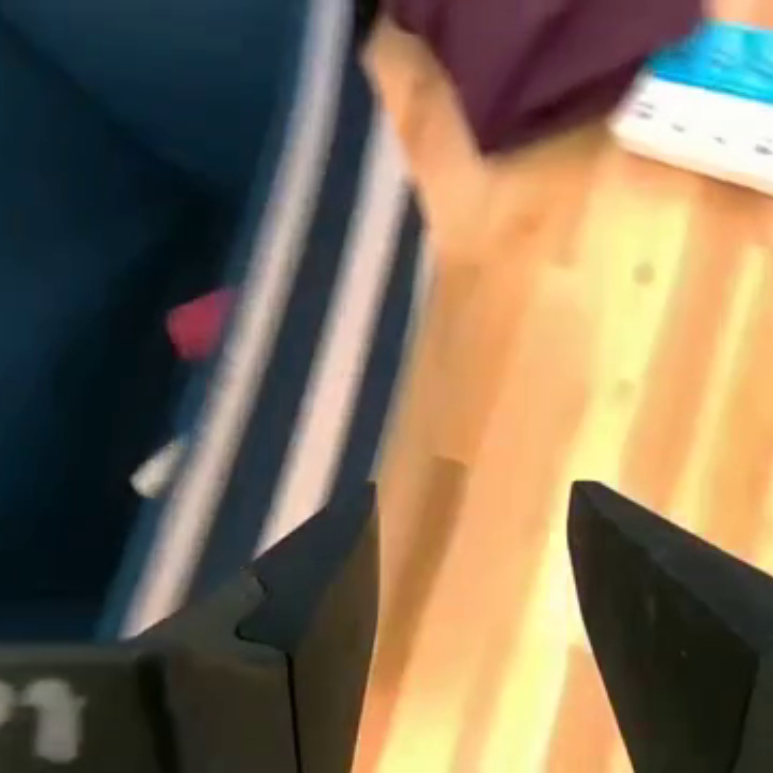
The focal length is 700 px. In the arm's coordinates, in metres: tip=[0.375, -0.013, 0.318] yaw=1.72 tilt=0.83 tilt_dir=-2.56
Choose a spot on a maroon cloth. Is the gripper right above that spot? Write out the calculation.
Maroon cloth: pixel (544, 56)
Where the gripper would land: (682, 626)
Error right in the picture ≈ -0.031 m
Error up in the picture ≈ 0.358 m
Picture right, in the arm's axes = (cos(yaw), sin(yaw)) = (cos(1.72), sin(1.72)) = (-0.149, 0.989)
Picture up, in the arm's axes = (-sin(yaw), cos(yaw)) = (-0.989, -0.149)
Move = error right × picture right + error up × picture up = -0.031 × (-0.149, 0.989) + 0.358 × (-0.989, -0.149) = (-0.349, -0.084) m
New position = tip + move = (0.375, -0.013) + (-0.349, -0.084) = (0.026, -0.097) m
Distance to move = √((-0.349)² + (-0.084)²) = 0.359 m
Lined up (within 0.02 m)? 0.359 ≥ 0.02, so no
